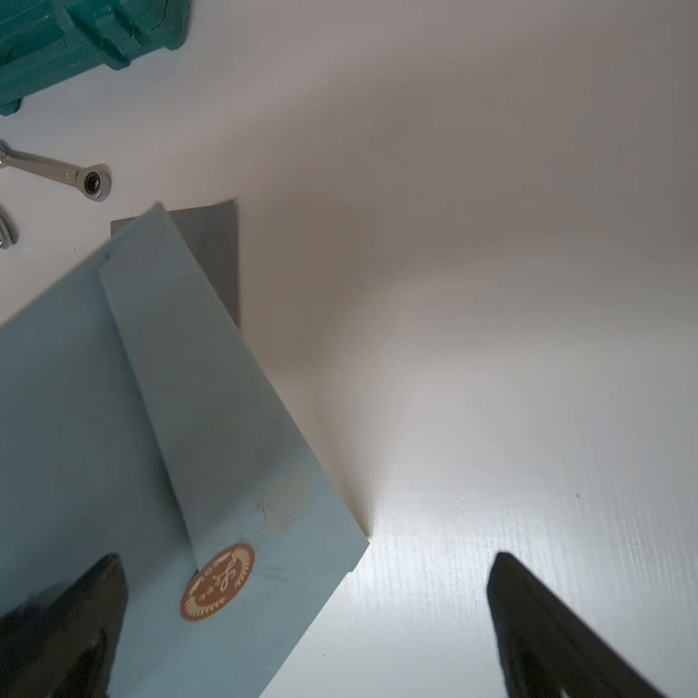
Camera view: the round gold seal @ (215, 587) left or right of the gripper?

left

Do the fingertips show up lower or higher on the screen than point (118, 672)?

higher

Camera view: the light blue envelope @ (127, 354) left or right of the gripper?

left

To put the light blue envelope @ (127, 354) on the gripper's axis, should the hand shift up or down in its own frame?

up

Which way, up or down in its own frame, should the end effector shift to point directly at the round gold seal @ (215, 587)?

down

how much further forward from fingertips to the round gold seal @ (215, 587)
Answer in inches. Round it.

approximately 1 inch

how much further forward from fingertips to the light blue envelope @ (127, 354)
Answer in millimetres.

approximately 20 millimetres

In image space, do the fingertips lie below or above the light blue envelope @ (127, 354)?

below

